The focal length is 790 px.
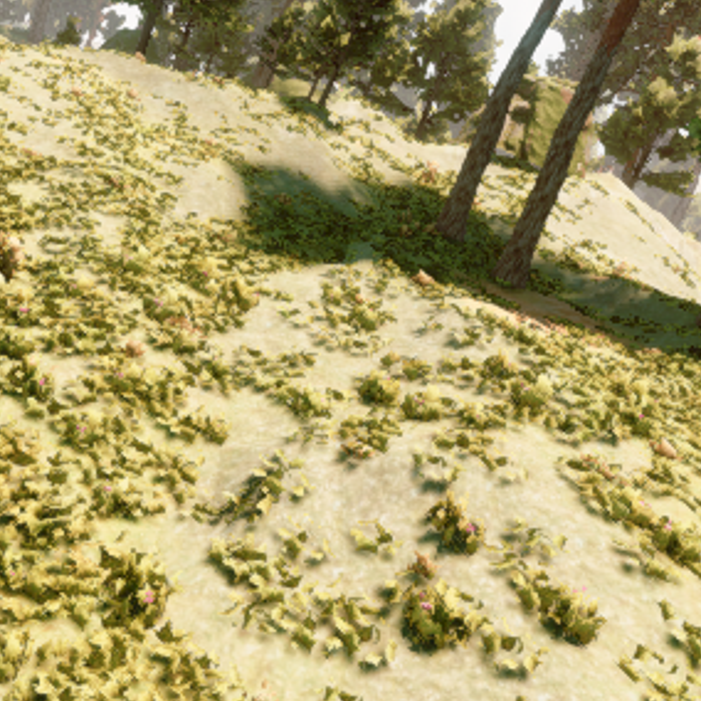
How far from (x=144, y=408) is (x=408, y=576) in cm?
466

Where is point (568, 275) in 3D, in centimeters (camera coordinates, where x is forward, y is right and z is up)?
(2363, 618, 223)

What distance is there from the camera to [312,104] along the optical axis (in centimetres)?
2667

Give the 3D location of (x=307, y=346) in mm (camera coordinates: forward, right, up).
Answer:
(13998, -832, 86)

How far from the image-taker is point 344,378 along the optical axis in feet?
43.5

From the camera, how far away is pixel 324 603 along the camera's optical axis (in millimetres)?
9187

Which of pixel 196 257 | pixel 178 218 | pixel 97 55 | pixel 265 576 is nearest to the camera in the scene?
pixel 265 576

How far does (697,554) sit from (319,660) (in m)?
4.97

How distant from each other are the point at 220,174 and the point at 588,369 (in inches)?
401

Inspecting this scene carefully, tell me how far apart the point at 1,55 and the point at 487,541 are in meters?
21.2

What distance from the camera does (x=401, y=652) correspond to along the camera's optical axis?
343 inches

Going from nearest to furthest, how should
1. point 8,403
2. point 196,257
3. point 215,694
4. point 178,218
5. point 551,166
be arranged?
point 215,694
point 8,403
point 196,257
point 178,218
point 551,166

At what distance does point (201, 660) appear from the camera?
8192 mm

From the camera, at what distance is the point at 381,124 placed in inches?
1226

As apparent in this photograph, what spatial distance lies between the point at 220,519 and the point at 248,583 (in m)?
1.19

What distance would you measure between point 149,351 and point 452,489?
536 centimetres

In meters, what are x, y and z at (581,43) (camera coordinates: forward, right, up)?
(78.99, 22.09, 30.17)

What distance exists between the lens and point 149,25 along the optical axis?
2851 cm

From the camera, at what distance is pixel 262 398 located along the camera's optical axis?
12568 millimetres

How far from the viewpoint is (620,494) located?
10.9m

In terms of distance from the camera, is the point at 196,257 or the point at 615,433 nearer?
the point at 615,433

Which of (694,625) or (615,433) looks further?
(615,433)

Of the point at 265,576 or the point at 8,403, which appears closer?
the point at 265,576
